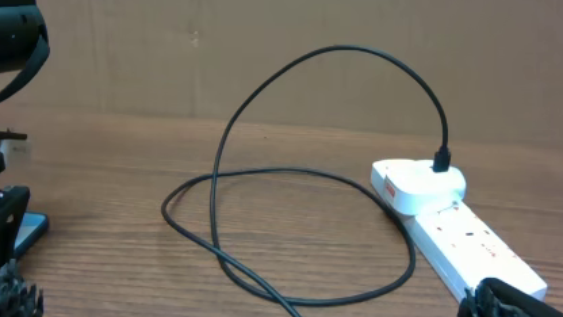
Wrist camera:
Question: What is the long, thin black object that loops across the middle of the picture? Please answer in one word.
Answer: Cable

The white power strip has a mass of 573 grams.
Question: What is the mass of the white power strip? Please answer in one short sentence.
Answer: The white power strip has a mass of 573 grams.

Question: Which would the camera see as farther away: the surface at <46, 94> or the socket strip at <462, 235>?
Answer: the surface at <46, 94>

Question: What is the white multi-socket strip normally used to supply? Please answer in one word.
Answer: Electricity

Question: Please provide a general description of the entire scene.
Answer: A white power strip lies on the right side of a brown wood-grain surface, with a black cable plugged into it and looping across the middle. A plain beige wall stands behind the surface. Dark mechanical parts and a partly hidden object with a blue edge are visible at the left.

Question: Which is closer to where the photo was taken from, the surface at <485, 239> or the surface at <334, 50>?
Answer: the surface at <485, 239>

